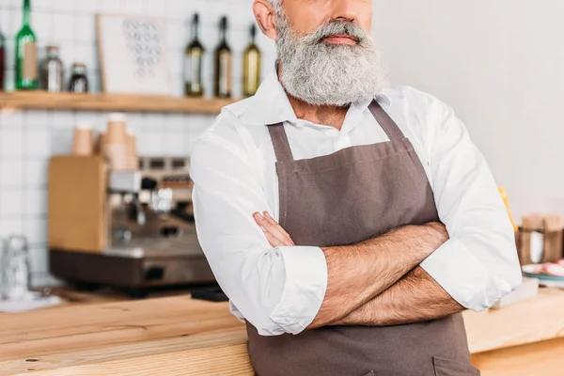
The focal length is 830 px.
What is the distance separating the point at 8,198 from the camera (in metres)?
3.68

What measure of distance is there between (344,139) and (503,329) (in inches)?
26.5

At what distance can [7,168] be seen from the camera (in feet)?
12.1

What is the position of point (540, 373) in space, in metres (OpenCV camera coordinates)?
(0.68, 0.48, 2.16)

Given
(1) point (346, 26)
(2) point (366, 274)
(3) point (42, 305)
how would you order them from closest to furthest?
(2) point (366, 274), (1) point (346, 26), (3) point (42, 305)

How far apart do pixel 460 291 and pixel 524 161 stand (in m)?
2.19

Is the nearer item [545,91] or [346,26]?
[346,26]

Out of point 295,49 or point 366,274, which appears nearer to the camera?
point 366,274

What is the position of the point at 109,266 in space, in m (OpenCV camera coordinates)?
(-0.71, 0.32, 3.42)

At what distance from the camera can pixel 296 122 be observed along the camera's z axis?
176 cm

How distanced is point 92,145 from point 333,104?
2123 mm

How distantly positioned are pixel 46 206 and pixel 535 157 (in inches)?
85.5

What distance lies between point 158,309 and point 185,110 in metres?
2.12

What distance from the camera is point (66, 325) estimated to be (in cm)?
185

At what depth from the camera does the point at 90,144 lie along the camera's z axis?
12.1ft

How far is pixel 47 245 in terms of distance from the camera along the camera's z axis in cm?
377

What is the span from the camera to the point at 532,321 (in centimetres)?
211

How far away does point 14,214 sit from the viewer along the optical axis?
3.69m

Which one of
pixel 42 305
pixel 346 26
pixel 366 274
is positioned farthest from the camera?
pixel 42 305

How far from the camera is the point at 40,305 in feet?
10.6

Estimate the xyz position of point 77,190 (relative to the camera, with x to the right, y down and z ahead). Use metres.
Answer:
(-0.87, 0.01, 3.51)

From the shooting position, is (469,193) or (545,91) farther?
(545,91)

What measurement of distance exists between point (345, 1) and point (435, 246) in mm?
555
